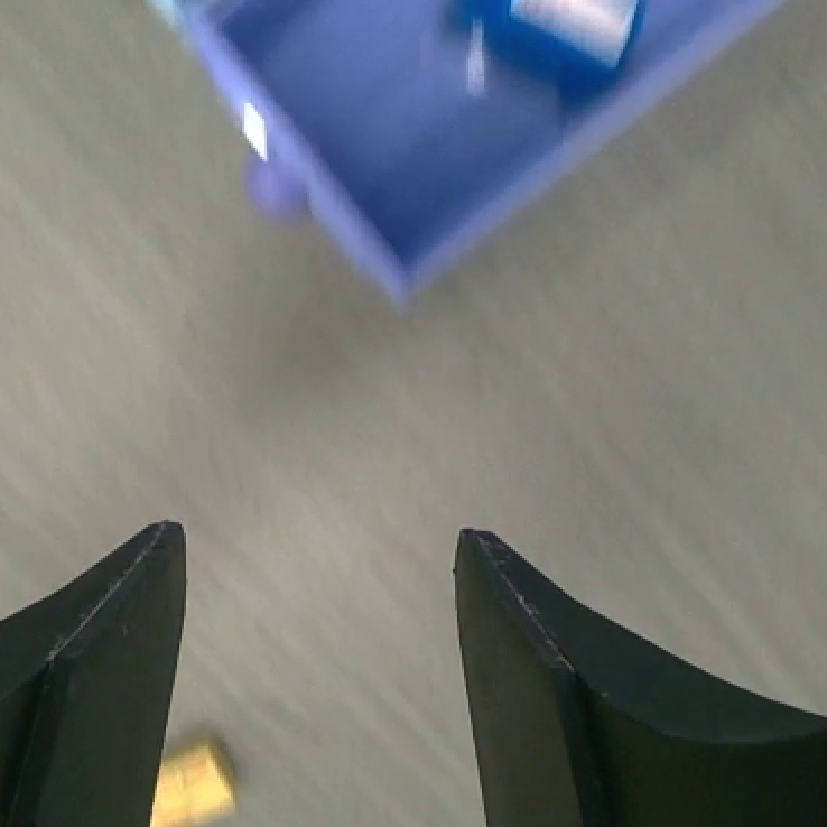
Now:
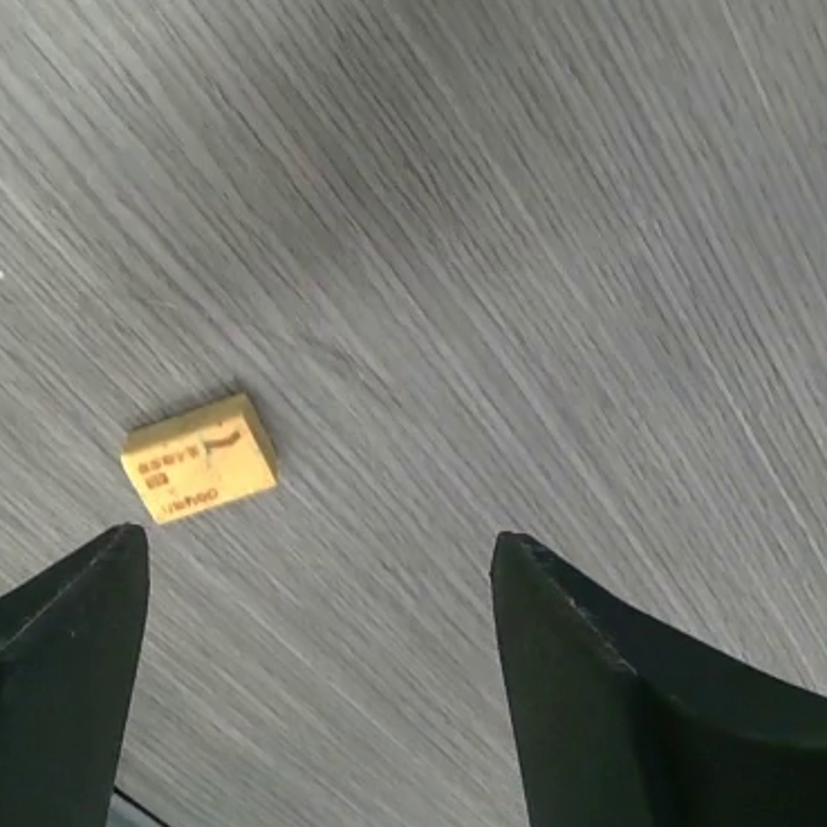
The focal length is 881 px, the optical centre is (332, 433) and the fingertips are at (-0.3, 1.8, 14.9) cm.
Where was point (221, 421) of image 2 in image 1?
[192, 749]
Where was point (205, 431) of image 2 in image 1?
[180, 757]
